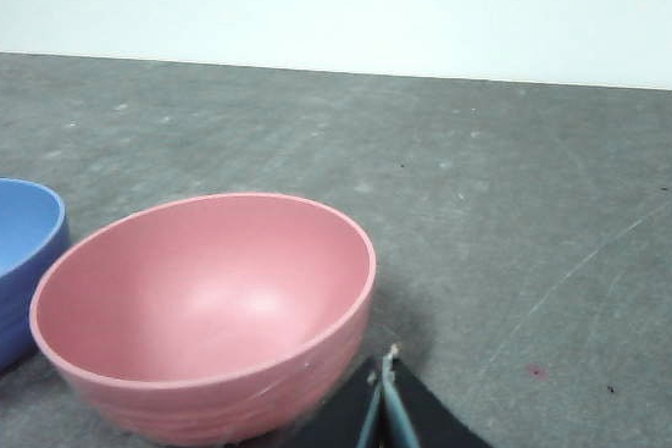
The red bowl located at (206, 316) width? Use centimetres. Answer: 13.0 centimetres
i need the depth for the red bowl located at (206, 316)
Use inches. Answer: 12.3 inches
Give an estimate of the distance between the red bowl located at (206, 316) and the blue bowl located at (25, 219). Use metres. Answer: 0.133 metres
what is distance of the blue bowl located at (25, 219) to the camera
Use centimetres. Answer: 33.6 centimetres
